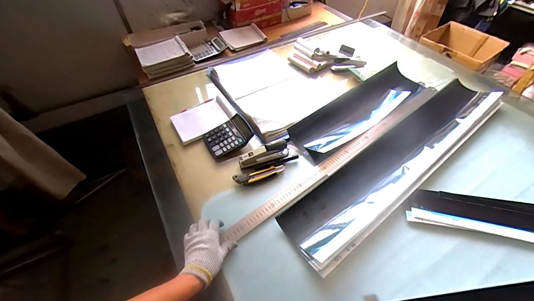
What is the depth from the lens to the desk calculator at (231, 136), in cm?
73.5
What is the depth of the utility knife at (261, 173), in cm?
65.7
